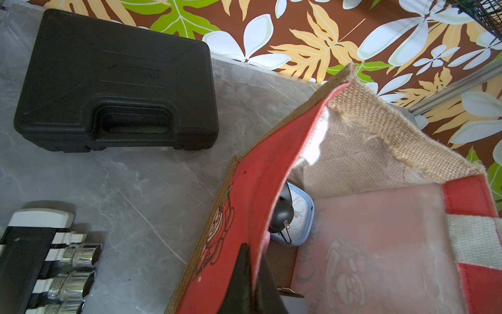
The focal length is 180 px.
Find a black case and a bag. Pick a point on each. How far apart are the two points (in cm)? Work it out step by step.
Black case: pixel (119, 86), depth ~ 24.3 cm
Bag: pixel (401, 249), depth ~ 19.5 cm
Gap in the image plane ~ 39.6 cm
Depth gap = 24.3 - 19.5 = 4.8 cm
Straight-line distance = sqrt(gap in the image plane**2 + depth gap**2) = sqrt(39.6**2 + 4.8**2) = 39.9 cm
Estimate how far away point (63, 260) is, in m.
0.201
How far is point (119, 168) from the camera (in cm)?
26.7
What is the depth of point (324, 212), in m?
0.301
